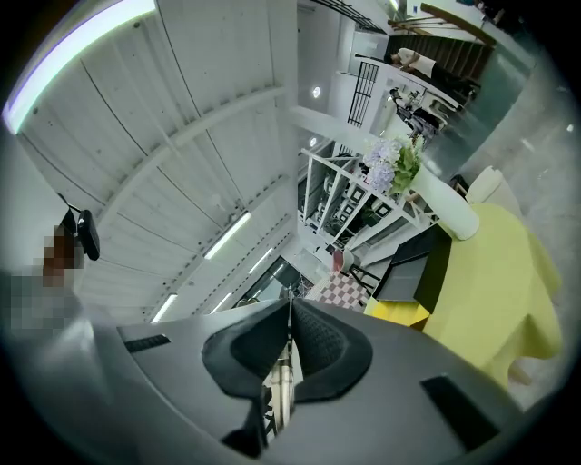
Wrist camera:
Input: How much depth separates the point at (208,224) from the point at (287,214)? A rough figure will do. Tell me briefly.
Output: Just about 2.8 meters.
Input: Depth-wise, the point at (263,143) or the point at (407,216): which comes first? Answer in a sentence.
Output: The point at (407,216) is nearer.
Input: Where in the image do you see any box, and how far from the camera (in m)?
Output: (398,313), 0.3 meters
